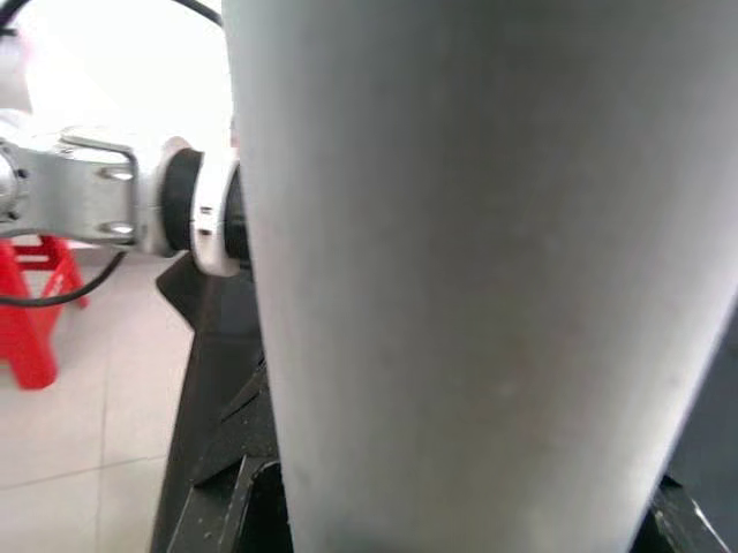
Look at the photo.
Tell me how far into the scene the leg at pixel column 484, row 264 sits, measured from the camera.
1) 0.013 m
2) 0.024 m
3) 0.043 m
3) 0.043 m
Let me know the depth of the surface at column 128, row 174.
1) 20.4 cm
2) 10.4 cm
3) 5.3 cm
1) 20.4 cm
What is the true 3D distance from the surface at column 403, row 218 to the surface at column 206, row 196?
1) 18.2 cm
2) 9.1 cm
1) 18.2 cm
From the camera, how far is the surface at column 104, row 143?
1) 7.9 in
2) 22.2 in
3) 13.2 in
1) 7.9 in
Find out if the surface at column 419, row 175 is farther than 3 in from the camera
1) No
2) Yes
1) No
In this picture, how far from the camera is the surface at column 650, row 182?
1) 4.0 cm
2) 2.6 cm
1) 4.0 cm
